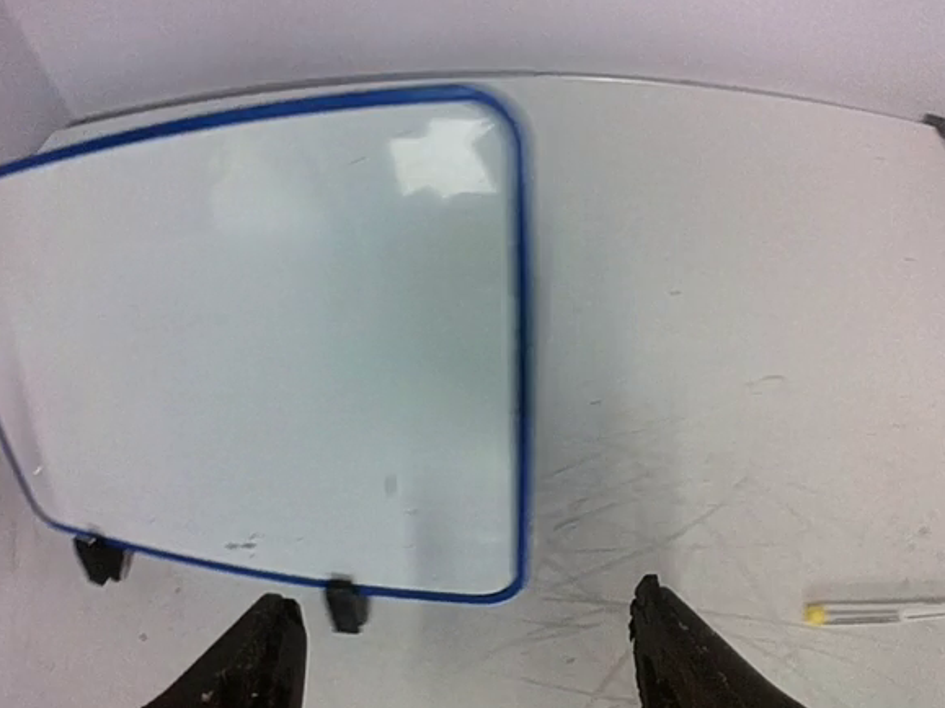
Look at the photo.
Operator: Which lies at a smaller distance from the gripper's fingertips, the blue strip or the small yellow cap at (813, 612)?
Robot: The blue strip.
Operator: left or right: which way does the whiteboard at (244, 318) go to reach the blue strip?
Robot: Right.
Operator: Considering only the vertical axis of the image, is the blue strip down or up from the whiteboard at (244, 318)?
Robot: Up.
